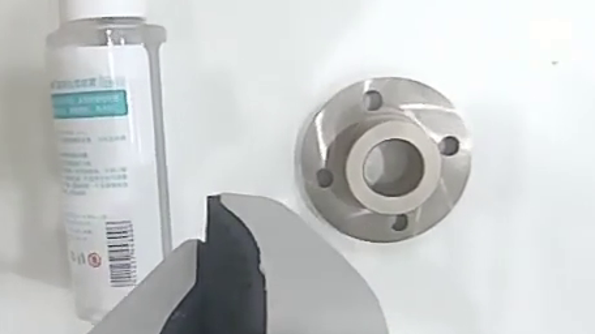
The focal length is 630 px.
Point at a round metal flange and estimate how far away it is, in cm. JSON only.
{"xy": [385, 162], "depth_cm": 20.3}
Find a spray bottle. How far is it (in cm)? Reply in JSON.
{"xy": [102, 127], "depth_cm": 19.0}
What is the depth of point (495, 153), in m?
0.21
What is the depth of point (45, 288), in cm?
24.8
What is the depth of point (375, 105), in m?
0.21
